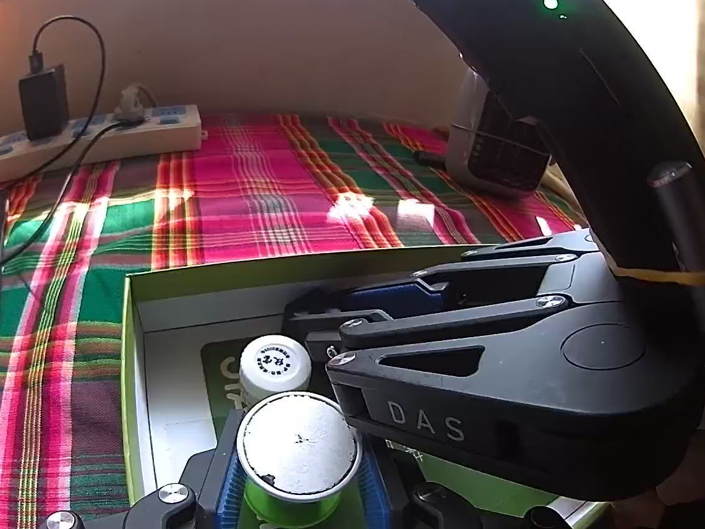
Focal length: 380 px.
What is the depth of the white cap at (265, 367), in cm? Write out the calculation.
True span ~ 2.7 cm
Endpoints: (240, 375), (308, 355)
Span in pixels = sqrt((308 - 240)**2 + (375 - 355)**2) = 71 px
Distance = focal length * true span / span in pixels = 380 * 2.7 / 71 = 14.5 cm
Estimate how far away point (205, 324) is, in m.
0.172
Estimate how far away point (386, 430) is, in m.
0.083
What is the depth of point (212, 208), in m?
0.245
